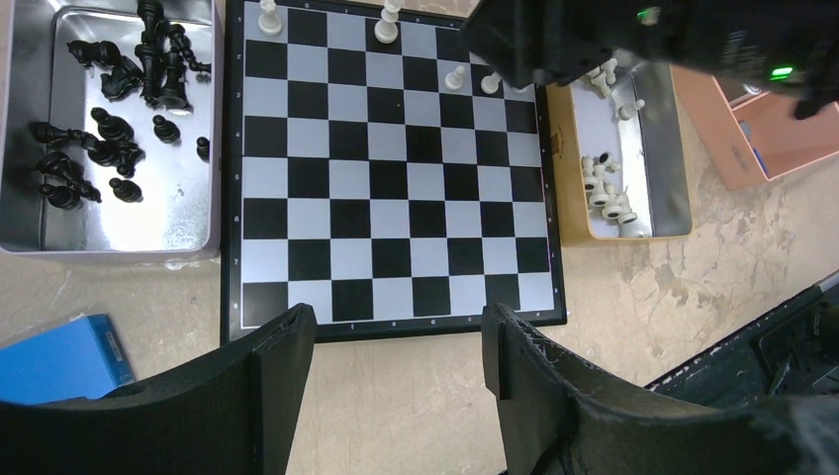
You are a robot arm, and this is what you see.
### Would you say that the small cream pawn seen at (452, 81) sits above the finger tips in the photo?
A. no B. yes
B.

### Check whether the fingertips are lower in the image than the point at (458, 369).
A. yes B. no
B.

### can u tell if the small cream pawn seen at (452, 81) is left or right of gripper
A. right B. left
A.

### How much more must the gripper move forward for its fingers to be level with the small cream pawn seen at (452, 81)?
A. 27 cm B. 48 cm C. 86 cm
A.

